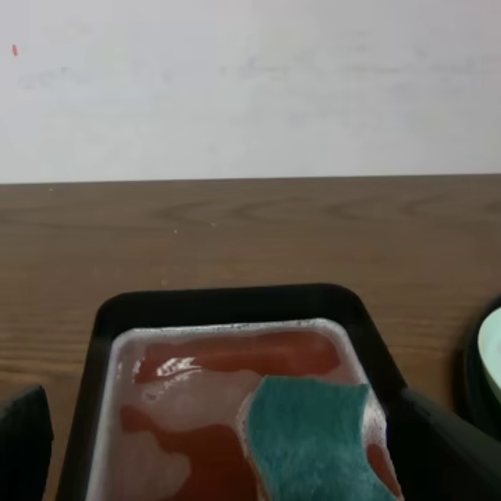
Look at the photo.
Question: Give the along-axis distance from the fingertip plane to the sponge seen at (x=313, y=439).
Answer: About 10 cm along the axis.

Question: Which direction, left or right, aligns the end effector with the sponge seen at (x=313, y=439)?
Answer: Easy: right.

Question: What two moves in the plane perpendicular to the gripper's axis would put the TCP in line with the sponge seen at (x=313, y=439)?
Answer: Shift 5 cm right and 12 cm down.

